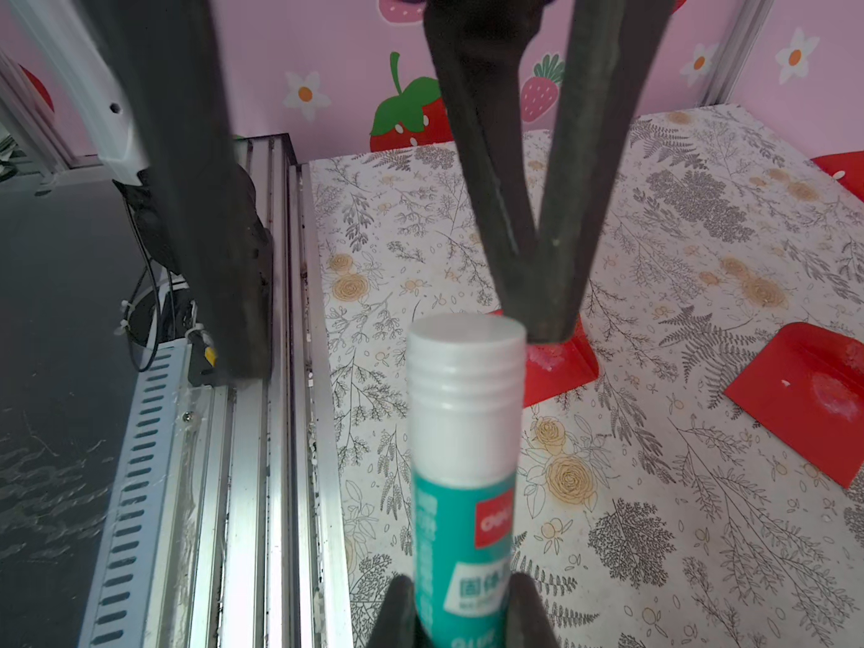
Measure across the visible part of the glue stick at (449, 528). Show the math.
True size ≈ 1.7 cm
Edges: (415, 528), (511, 528)
Apparent size = 511 − 415 = 96 px
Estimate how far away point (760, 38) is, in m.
0.632
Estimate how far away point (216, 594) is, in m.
0.282
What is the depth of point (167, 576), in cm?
28.1
